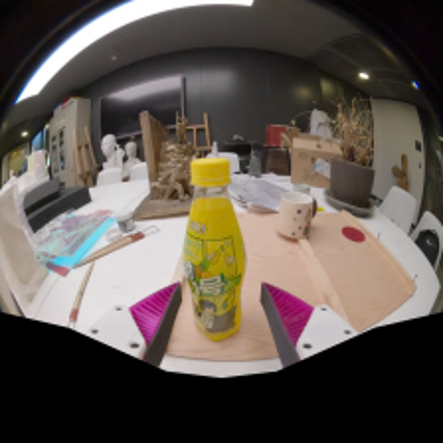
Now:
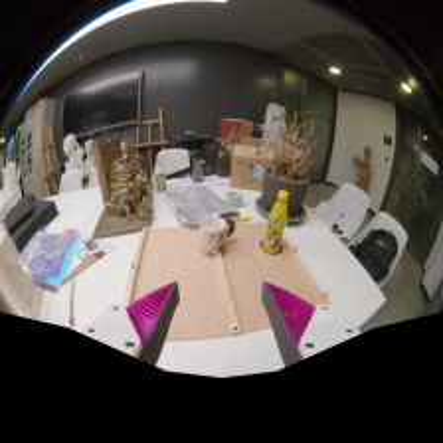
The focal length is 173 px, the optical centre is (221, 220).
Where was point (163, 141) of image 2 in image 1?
[209, 146]
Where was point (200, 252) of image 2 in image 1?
[279, 236]
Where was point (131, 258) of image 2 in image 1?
[181, 242]
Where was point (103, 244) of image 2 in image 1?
[144, 226]
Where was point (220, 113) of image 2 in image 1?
[264, 121]
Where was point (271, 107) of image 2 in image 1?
[315, 113]
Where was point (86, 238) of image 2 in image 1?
[121, 217]
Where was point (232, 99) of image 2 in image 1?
[276, 107]
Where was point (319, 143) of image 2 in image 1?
hidden
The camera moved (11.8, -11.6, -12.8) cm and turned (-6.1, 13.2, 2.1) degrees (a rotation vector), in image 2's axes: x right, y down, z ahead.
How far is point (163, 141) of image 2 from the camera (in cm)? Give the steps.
Same point in image 1: (209, 146)
Lens distortion: too large to triangulate
Depth ≈ 220.2 cm
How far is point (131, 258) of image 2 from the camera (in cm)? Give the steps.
Same point in image 1: (181, 242)
Lens distortion: too large to triangulate
Depth ≈ 53.7 cm
